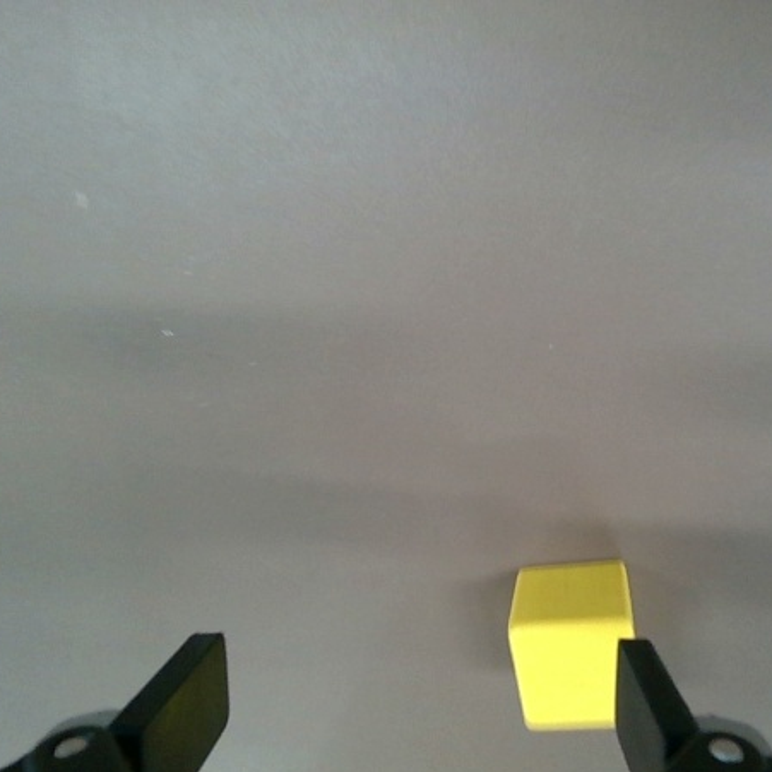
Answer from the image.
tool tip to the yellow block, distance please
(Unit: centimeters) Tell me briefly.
Something like 11.9 cm.

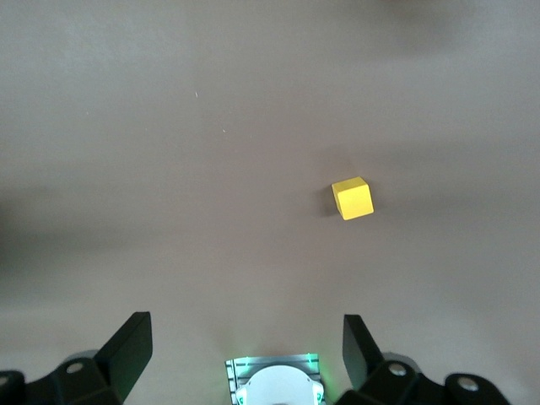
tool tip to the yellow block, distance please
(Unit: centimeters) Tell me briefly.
Something like 37.2 cm.

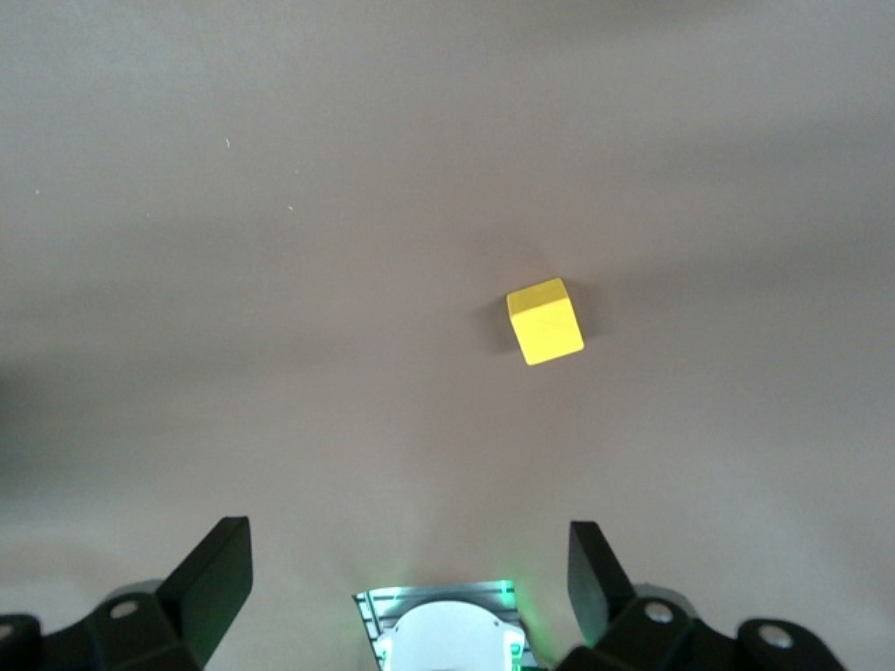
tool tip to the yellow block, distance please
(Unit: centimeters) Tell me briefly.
Something like 29.4 cm.

